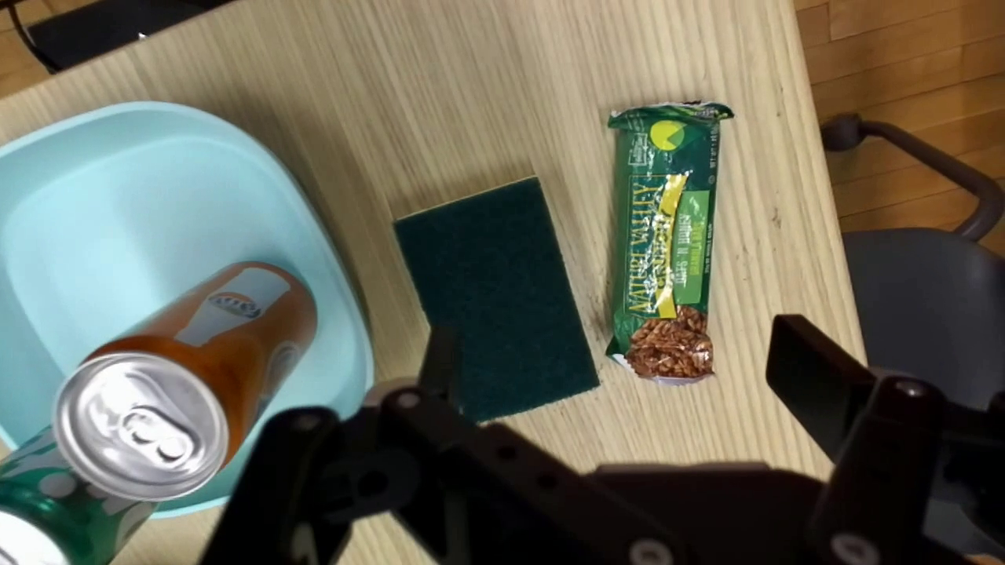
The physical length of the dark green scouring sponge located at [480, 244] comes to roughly 11 centimeters.
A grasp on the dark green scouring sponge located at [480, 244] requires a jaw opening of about 7 centimeters.
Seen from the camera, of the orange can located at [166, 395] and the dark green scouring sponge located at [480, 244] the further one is the dark green scouring sponge.
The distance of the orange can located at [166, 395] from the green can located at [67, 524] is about 7 centimeters.
